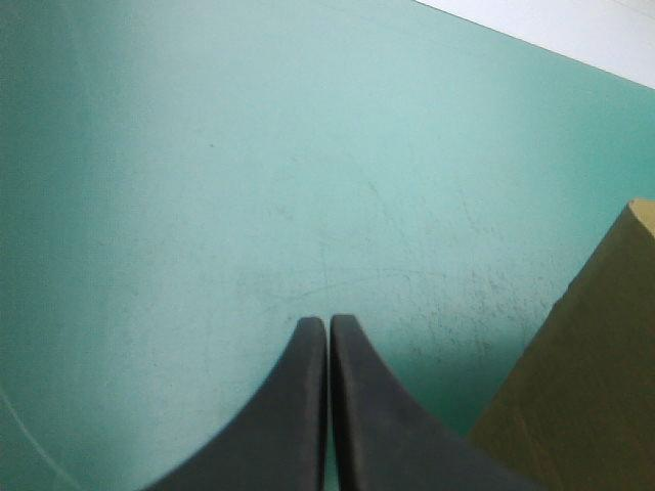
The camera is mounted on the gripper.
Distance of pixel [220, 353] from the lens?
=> About 329mm.
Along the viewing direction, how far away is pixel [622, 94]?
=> It's 706mm away.
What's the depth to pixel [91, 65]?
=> 375mm.
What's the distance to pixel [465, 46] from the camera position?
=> Approximately 594mm.
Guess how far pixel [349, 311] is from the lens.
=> It's 382mm away.
